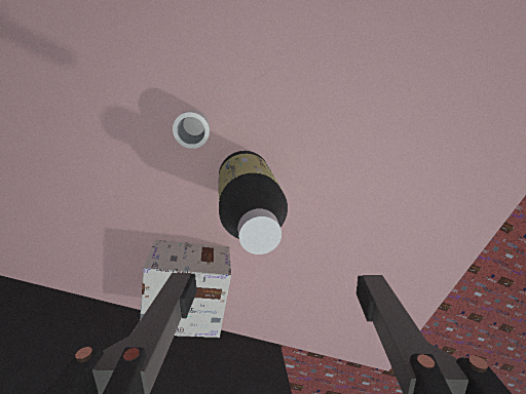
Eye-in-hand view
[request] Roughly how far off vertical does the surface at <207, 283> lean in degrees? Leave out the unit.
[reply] 90
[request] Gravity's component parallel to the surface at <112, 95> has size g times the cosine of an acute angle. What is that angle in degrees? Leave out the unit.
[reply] 90
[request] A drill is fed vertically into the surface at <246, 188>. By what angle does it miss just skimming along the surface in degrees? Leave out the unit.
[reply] 30
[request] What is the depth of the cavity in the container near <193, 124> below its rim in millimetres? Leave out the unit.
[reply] 39
